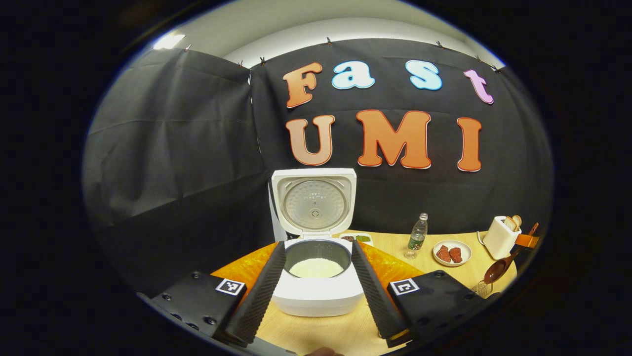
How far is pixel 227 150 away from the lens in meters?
0.803

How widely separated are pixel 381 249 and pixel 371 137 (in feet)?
1.978

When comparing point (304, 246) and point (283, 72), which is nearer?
point (304, 246)

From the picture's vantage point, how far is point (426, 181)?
0.618 m

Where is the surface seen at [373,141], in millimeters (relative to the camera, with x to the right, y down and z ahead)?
(282, -222, 712)

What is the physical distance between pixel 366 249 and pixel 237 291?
0.358 ft

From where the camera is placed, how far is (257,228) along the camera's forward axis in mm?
1084

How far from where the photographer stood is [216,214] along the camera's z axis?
2.320 feet

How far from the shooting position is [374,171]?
760mm

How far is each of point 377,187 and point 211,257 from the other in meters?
1.020

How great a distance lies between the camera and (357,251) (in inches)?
4.96

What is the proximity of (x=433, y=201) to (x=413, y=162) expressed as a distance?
0.800 feet

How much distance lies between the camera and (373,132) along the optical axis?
701 millimetres

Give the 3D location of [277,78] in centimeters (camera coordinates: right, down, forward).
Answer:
(-29.1, -88.0, 93.6)

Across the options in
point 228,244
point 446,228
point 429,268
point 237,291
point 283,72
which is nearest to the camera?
point 237,291

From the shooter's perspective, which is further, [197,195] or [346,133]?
[346,133]

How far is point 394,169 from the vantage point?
0.697 m

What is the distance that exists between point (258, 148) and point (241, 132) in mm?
199

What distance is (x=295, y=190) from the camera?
0.465 metres

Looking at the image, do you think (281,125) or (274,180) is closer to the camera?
(274,180)

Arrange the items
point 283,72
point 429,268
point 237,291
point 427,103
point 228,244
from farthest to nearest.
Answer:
point 283,72 > point 228,244 > point 427,103 > point 429,268 > point 237,291

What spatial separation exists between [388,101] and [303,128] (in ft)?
1.748

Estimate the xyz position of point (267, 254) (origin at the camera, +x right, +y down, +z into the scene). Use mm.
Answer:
(-41, 70, 115)
